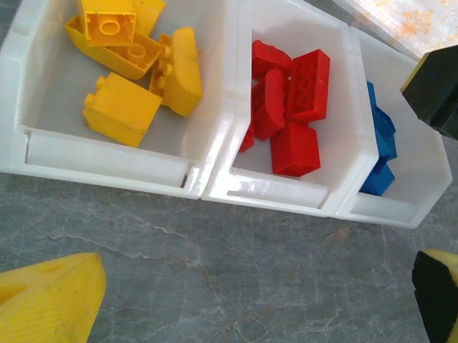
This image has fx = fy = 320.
Aiming the tool tip at the lego near (x=122, y=108) without moving forward requires 9.0 cm left and 0.6 cm up.
Counting only the direction the gripper points, the lego near (x=122, y=108) is ahead of the jaw tips by 13.1 cm.
